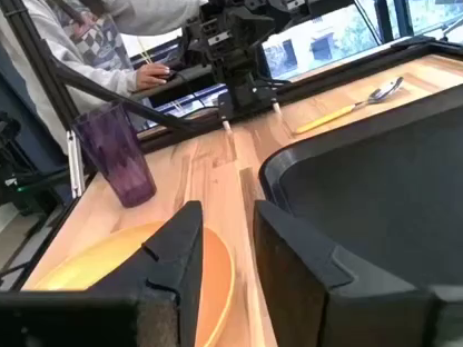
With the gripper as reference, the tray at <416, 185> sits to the right.
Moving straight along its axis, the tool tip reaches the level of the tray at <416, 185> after 9.4 in.
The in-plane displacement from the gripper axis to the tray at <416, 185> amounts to 8.5 in to the right and 4.2 in down.
